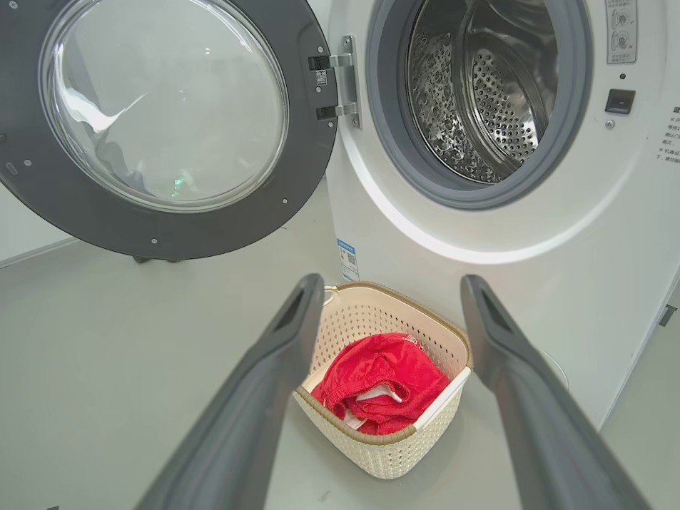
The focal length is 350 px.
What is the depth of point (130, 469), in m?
0.492
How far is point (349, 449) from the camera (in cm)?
43.7
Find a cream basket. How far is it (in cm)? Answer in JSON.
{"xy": [379, 446], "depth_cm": 37.9}
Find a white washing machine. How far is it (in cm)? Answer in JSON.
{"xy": [492, 211], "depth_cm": 46.1}
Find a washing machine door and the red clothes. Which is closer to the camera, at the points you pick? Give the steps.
Washing machine door: pixel (143, 125), depth: about 42.2 cm
Red clothes: pixel (379, 381), depth: about 47.6 cm
Depths: 42.2 < 47.6
Closer to the camera: washing machine door
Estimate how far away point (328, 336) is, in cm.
62.7
